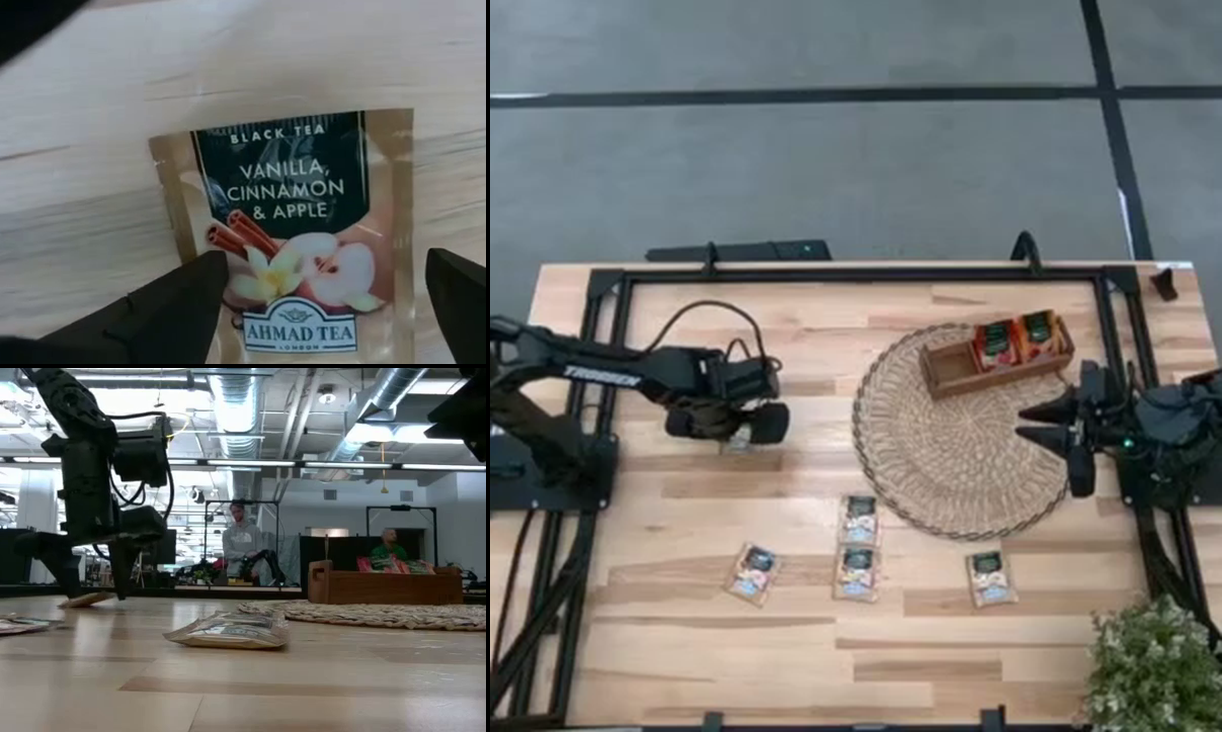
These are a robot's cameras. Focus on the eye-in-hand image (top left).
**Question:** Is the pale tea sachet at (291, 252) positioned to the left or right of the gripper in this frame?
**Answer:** Left

